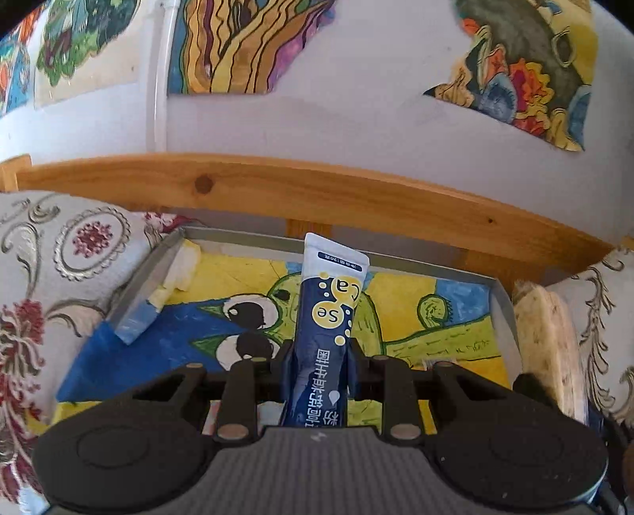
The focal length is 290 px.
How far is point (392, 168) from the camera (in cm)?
30.8
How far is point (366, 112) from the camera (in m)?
0.277
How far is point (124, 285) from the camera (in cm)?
21.0
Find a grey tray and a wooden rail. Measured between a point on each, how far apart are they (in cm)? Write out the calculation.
Grey tray: at (159, 266), depth ≈ 25.2 cm
Wooden rail: at (317, 194), depth ≈ 26.3 cm
Gap across the image ≈ 16.6 cm
Depth gap = 26.3 − 25.2 = 1.1 cm
Total distance = √(gap across the image² + depth gap²) = √(16.6² + 1.1²) = 16.6 cm
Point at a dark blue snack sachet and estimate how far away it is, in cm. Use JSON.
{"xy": [327, 317], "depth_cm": 14.3}
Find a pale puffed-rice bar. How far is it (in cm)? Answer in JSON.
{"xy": [549, 349], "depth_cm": 12.6}
